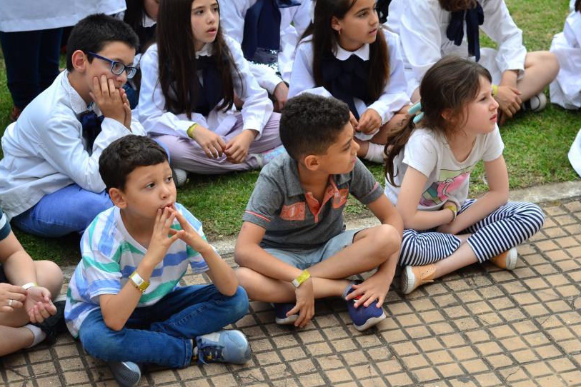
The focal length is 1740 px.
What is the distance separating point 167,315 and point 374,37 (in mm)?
2825

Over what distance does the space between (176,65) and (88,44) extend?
132 cm

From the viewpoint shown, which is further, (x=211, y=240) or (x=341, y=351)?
(x=211, y=240)

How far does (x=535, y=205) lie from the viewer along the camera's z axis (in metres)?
6.98

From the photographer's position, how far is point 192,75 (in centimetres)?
827

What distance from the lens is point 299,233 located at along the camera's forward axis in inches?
258

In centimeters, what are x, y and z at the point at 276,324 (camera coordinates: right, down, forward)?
(-5, 47, 628)

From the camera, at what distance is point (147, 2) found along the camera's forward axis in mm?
9380

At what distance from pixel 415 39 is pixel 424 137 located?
258cm

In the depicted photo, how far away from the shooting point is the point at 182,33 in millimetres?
8175

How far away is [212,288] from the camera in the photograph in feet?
19.5

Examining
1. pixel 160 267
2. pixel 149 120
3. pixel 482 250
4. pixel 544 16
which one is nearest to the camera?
pixel 160 267

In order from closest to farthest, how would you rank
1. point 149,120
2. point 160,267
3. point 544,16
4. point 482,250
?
point 160,267
point 482,250
point 149,120
point 544,16

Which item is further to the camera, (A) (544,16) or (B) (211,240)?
(A) (544,16)

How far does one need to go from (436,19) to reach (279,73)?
0.97 meters

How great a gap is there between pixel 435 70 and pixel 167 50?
1.86m

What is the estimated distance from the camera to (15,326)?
19.2ft

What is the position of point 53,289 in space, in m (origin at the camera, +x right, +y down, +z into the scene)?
(-0.84, 0.34, 6.18)

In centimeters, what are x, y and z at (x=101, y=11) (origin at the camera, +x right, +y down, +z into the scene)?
(-96, -93, 884)

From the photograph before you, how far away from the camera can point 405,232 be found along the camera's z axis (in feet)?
22.4

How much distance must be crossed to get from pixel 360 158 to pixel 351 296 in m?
2.66

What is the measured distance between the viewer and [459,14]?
929 cm

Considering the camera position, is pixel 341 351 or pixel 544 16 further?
pixel 544 16
